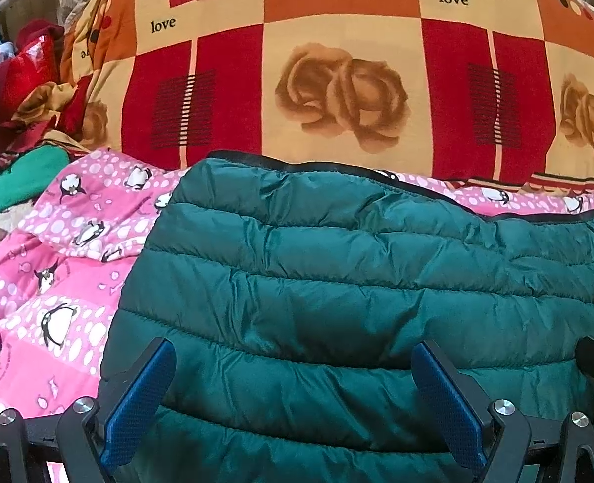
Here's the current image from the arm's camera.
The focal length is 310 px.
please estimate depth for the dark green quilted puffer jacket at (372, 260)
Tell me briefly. 15.9 cm from the camera.
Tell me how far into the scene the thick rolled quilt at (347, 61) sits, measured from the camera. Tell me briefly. Depth: 41.4 cm.
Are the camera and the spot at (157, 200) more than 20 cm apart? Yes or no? yes
